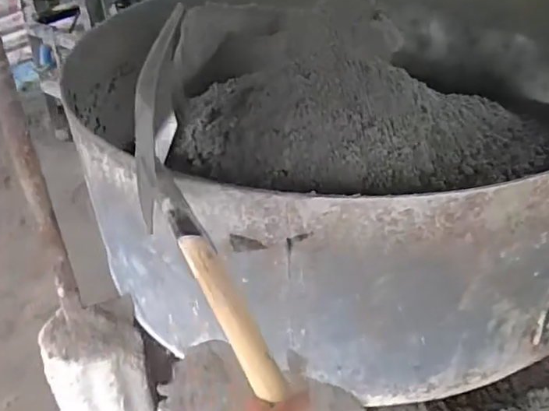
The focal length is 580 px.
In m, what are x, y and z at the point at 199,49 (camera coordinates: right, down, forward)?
(-0.188, -0.393, 1.441)

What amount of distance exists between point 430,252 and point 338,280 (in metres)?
0.159

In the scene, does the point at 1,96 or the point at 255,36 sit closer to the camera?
the point at 1,96

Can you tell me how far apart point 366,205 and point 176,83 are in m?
0.749

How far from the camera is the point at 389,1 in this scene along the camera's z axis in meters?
1.919

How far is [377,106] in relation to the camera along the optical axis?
41.41 inches

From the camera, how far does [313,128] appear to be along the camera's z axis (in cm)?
100.2

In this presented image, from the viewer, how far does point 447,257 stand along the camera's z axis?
0.935 meters

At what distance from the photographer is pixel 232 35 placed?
1.459 metres

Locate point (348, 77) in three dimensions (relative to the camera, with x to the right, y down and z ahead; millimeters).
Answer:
(140, -240, 1069)

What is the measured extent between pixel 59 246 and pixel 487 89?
137.3 cm

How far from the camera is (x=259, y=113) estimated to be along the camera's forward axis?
40.60 inches

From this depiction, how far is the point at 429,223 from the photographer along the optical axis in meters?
0.894

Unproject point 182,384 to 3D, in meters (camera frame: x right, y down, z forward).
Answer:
(-0.186, 0.363, 1.223)

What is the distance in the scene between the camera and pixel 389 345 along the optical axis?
1.068m

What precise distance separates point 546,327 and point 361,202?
0.557 meters

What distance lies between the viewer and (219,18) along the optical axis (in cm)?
142.9

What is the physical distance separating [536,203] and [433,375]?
1.367 feet

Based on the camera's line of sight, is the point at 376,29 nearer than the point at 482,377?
No

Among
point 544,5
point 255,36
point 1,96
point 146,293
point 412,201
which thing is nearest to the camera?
point 412,201

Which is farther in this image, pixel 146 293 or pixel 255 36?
pixel 255 36

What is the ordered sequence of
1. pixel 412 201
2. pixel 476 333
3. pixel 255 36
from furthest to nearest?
pixel 255 36 > pixel 476 333 > pixel 412 201

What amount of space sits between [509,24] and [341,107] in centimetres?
103.4
